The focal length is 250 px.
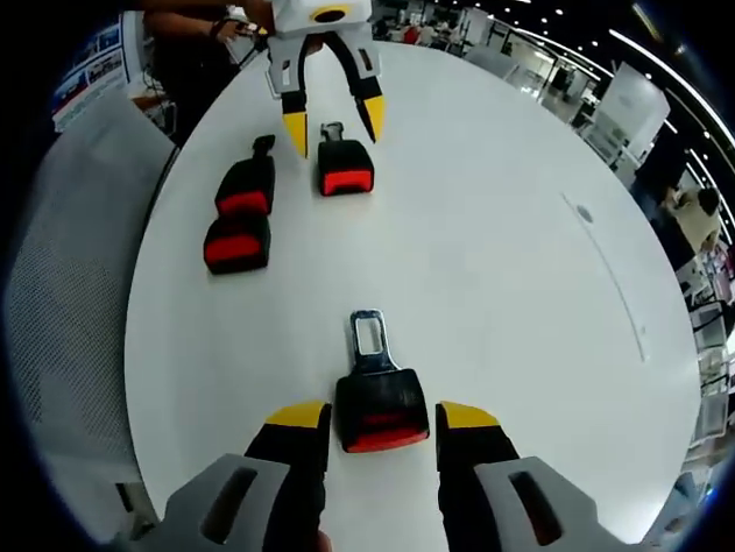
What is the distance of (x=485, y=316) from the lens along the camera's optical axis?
0.189 meters

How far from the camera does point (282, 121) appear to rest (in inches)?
12.22

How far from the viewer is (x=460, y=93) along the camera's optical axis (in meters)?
0.472

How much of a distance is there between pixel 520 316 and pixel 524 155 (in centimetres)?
33.6

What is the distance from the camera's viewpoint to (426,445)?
139mm

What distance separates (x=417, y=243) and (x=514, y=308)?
10.7 cm

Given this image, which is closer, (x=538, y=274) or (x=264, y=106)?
(x=538, y=274)

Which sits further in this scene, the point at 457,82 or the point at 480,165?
the point at 457,82

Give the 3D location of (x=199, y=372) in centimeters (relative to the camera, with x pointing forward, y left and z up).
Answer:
(14.4, 12.7, -7.1)

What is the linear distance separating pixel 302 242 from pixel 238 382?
0.124 meters

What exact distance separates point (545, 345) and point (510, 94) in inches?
36.74

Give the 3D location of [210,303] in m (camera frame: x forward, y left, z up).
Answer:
(0.171, 0.128, -0.021)

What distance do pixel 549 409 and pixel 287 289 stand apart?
0.826ft

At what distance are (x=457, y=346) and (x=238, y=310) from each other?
171mm

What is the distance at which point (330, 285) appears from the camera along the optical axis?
0.188 meters

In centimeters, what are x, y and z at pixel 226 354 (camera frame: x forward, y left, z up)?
(15.4, 10.4, -5.7)

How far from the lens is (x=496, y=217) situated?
9.73 inches

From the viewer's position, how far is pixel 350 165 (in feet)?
0.681

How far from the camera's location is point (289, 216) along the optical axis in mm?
218

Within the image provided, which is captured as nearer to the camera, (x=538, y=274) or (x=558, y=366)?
(x=558, y=366)

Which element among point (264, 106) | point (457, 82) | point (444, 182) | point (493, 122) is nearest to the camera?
point (444, 182)

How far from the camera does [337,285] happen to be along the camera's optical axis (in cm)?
18.9

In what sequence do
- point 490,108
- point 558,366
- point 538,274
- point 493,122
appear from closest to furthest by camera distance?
1. point 558,366
2. point 538,274
3. point 493,122
4. point 490,108
